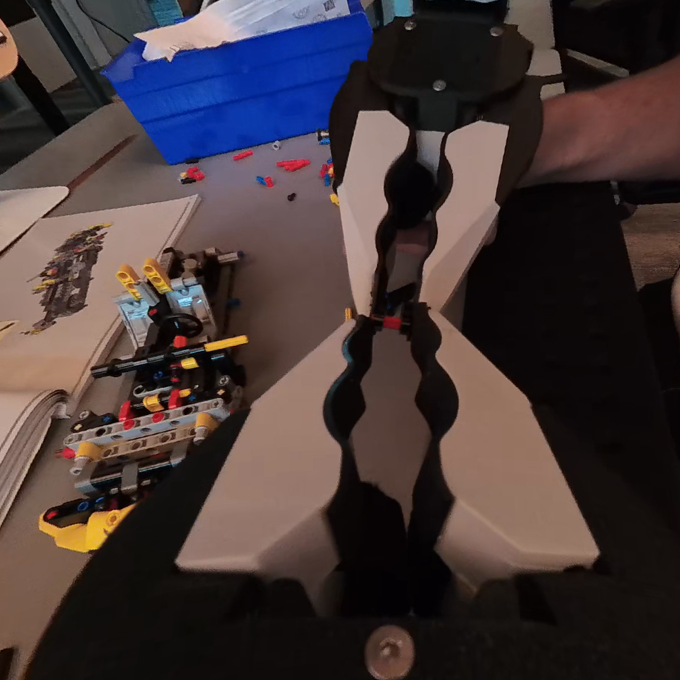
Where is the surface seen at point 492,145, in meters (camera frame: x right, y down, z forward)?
(0.066, -0.081, 0.169)

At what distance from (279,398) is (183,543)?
0.04 meters

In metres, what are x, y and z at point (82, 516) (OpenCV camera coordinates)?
(-0.121, 0.087, 0.212)

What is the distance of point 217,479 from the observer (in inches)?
3.13

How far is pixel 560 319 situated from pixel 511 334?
0.095 ft

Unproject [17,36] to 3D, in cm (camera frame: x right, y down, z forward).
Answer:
(-248.6, -238.3, 386.0)

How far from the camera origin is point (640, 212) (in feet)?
4.36

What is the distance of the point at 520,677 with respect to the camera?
4.2 cm

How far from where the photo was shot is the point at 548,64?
510 mm

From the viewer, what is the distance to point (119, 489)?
0.21m

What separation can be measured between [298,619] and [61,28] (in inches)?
38.47

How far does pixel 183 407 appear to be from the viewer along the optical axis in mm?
234

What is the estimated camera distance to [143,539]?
0.07 m

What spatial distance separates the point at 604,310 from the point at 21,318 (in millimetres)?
443

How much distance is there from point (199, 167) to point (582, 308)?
1.548 ft

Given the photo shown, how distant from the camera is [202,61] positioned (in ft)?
1.54

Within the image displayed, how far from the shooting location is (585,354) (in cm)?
19.3
